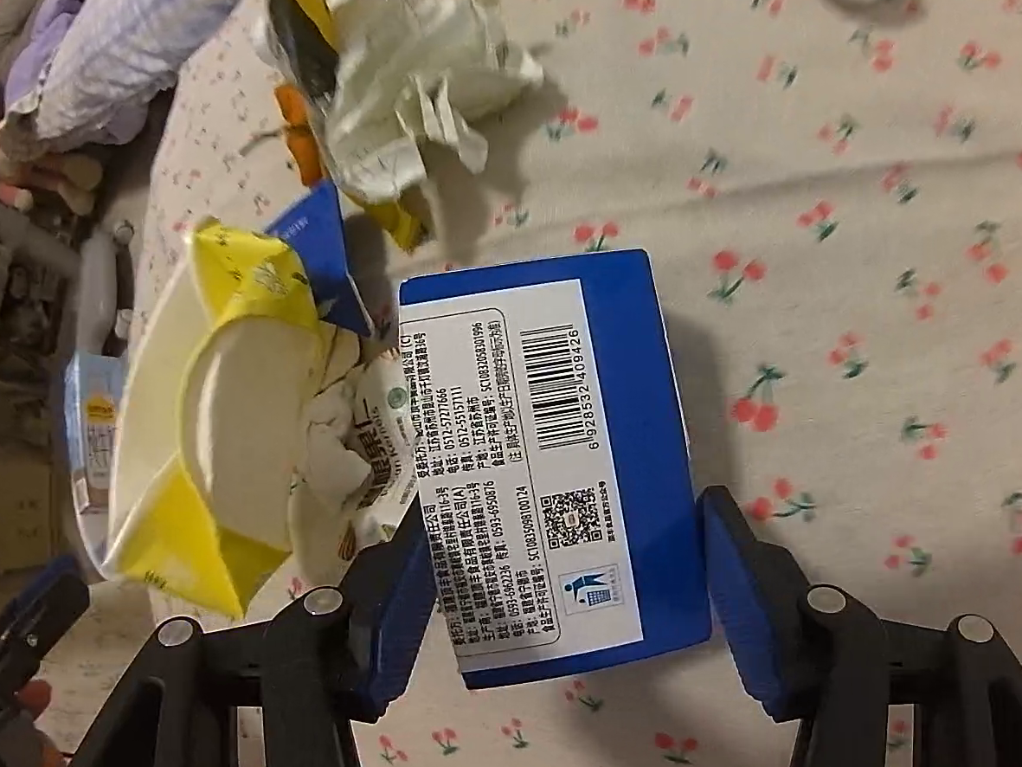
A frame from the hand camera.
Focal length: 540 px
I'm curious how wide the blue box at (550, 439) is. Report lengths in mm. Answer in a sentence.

To grasp the blue box at (550, 439), the gripper must open about 56 millimeters.

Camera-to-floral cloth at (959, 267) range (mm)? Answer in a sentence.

The distance from the camera to the floral cloth at (959, 267) is 124 millimeters.

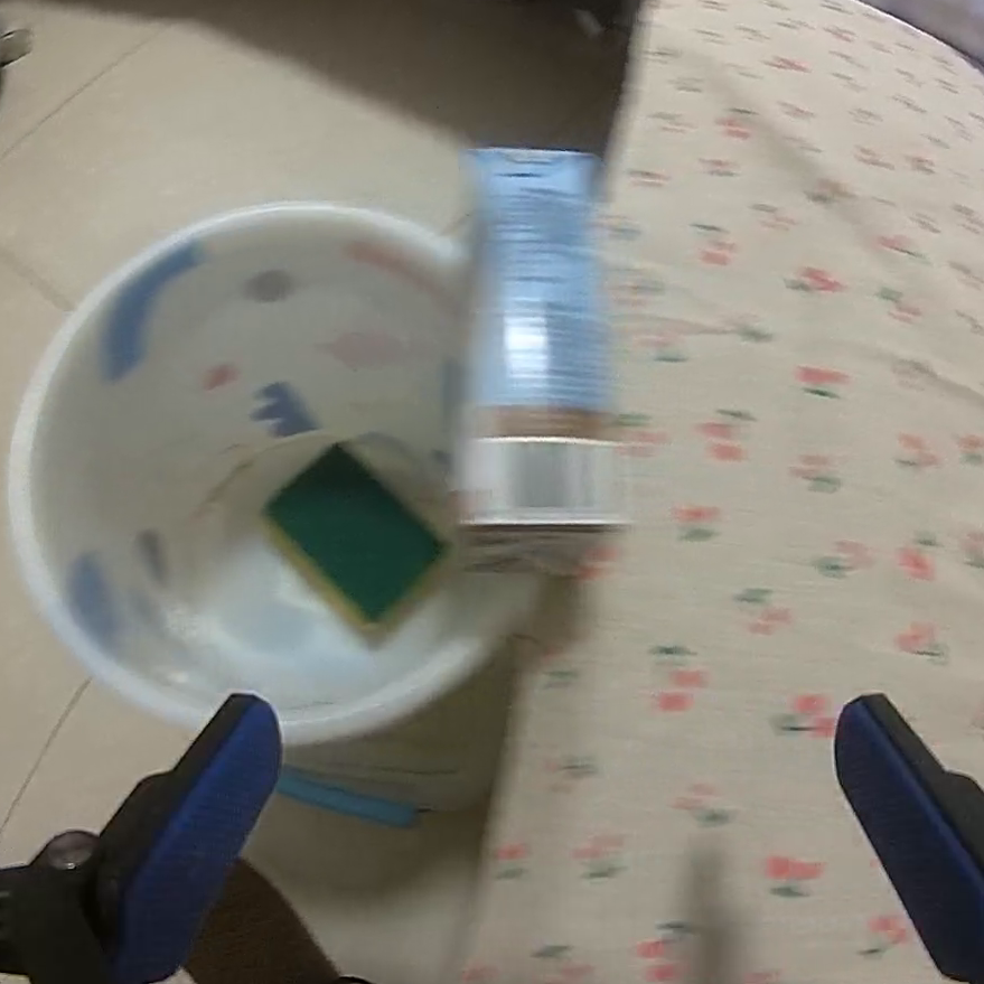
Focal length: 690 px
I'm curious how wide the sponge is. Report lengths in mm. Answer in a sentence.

To grasp the sponge, the gripper must open about 64 millimeters.

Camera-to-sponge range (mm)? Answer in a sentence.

The distance from the camera to the sponge is 343 millimeters.

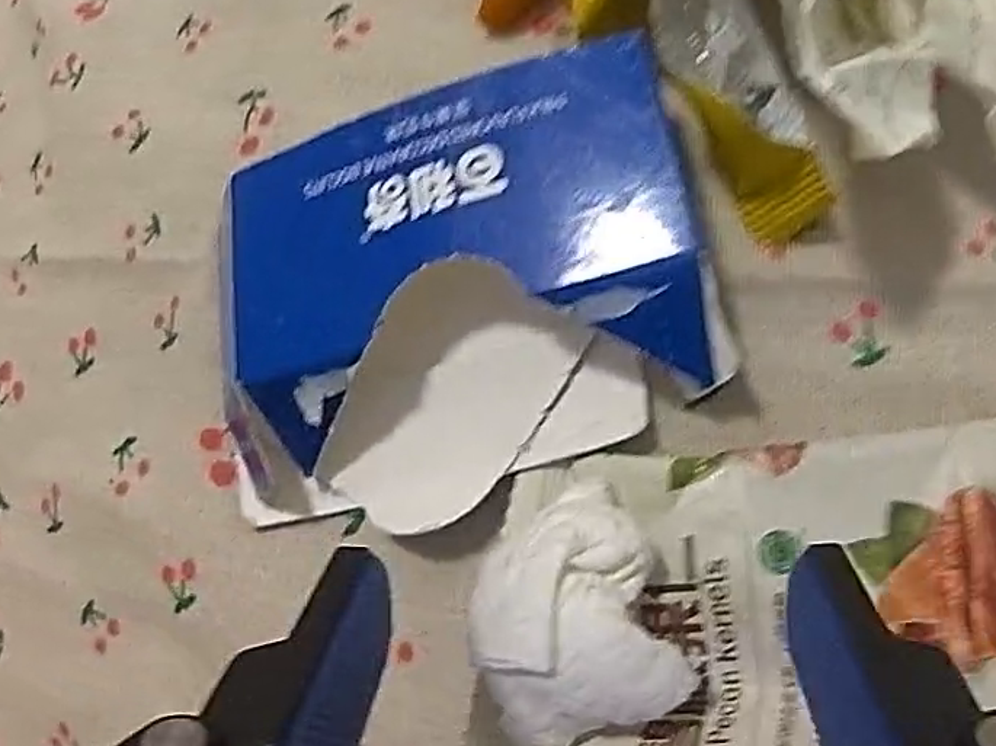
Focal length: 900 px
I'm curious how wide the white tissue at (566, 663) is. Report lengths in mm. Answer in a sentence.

To grasp the white tissue at (566, 663), the gripper must open about 28 millimeters.

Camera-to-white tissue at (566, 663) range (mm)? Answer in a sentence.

The distance from the camera to the white tissue at (566, 663) is 127 millimeters.

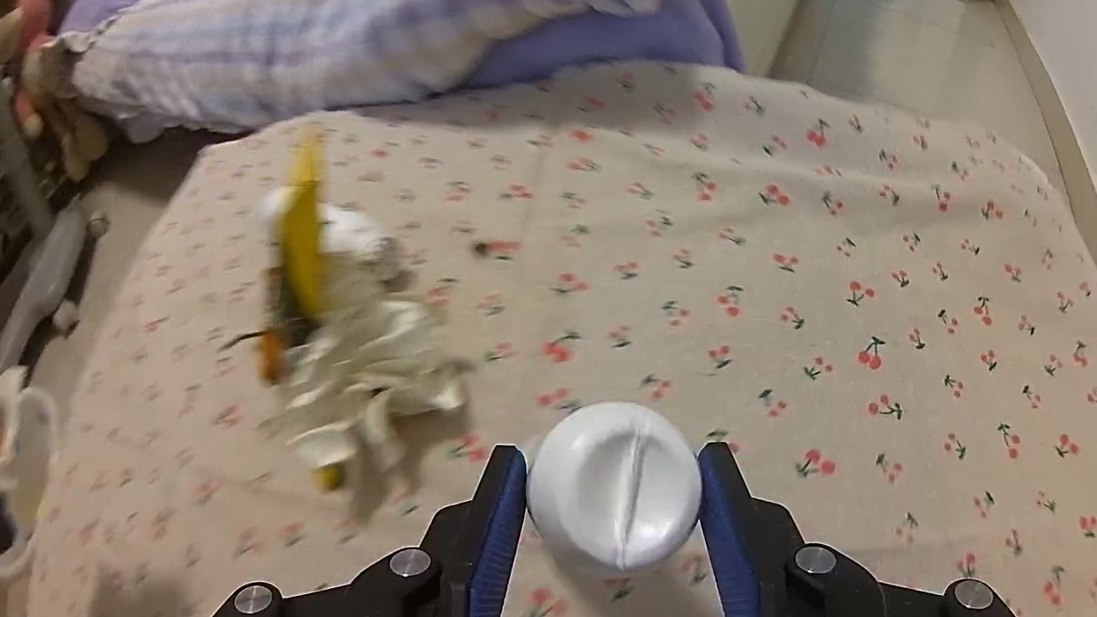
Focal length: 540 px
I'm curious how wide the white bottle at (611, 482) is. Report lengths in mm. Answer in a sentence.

To grasp the white bottle at (611, 482), the gripper must open about 36 millimeters.

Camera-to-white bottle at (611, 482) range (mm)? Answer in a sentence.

The distance from the camera to the white bottle at (611, 482) is 107 millimeters.

